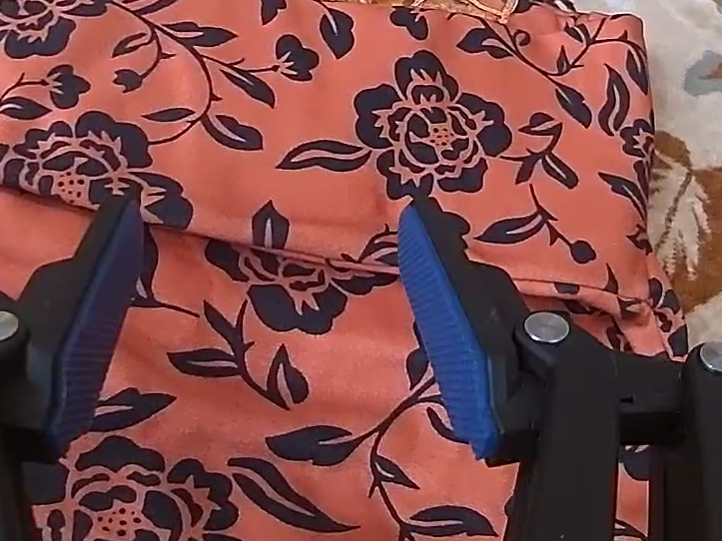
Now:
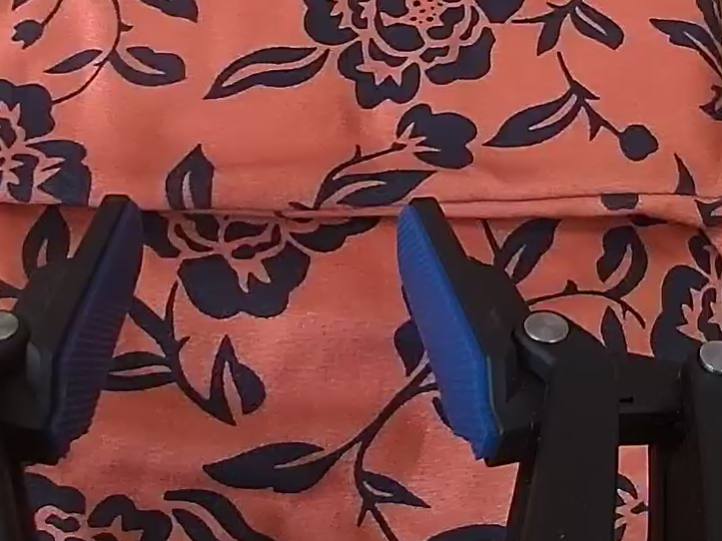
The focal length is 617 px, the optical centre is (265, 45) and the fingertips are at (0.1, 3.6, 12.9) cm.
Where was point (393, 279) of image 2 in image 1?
[406, 317]
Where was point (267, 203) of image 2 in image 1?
[321, 251]
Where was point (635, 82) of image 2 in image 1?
[583, 213]
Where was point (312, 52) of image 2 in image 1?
[358, 150]
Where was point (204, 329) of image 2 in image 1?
[265, 338]
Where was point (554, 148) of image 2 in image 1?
[523, 247]
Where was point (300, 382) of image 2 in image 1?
[333, 385]
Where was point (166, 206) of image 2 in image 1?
[247, 240]
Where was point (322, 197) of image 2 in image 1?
[365, 253]
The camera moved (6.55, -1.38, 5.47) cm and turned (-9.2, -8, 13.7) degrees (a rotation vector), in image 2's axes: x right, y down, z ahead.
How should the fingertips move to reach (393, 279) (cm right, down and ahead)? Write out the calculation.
Same point in image 1: (406, 317)
Lens distortion: too large to triangulate
Depth ~ 15.7 cm
Right of the camera ~ 3.5 cm
Down from the camera ~ 6.4 cm
From the fingertips = (right, down, depth) - fingertips = (3.5, 6.4, 15.7) - (0.1, 3.6, 12.9) = (3.4, 2.8, 2.8) cm
Would closing now pinch that exact spot? no
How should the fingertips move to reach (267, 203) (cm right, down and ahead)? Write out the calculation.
Same point in image 1: (321, 251)
Lens distortion: small
Corrected for the turn = (321, 251) rotated by (9.2, 8, -13.7) degrees = (441, 122)
Shift in x = 441 - 267 = 174 px
Pixels from centre = 441 - 265 = 176 px
Depth = (focal length * move right - pixels from centre * move ahead) / shift = (617 * 6.55 - 176 * 5.47) / 174 = (4041.35 - 962.72) / 174 = 3078.63 / 174 = 17.7 cm
Right of the camera = (x - centre x) * depth / focal length = (267 - 265) * 17.7 / 617 = 0.1 cm
Down from the camera = (y - centre y) * depth / focal length = (203 - 45) * 17.7 / 617 = 4.5 cm
From the fingertips = (right, down, depth) - fingertips = (0.1, 4.5, 17.7) - (0.1, 3.6, 12.9) = (0.0, 0.9, 4.8) cm
Would closing now pinch that exact spot? no
